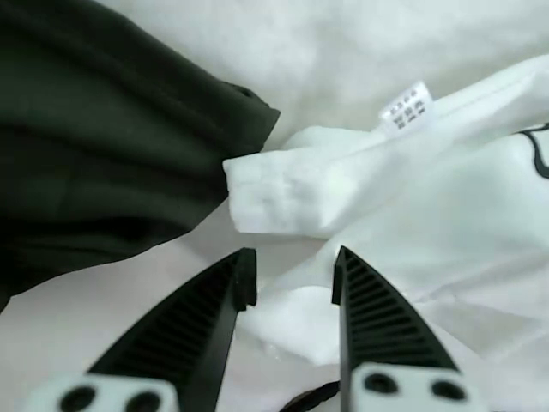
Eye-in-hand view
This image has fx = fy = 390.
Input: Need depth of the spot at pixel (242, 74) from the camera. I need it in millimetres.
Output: 122 millimetres
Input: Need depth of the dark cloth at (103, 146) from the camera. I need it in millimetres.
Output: 118 millimetres
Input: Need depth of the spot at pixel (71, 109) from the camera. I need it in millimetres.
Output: 111 millimetres
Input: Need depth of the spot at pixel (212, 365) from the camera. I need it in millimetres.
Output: 93 millimetres
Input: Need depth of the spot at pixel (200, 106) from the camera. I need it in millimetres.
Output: 114 millimetres
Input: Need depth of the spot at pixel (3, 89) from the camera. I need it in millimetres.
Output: 107 millimetres
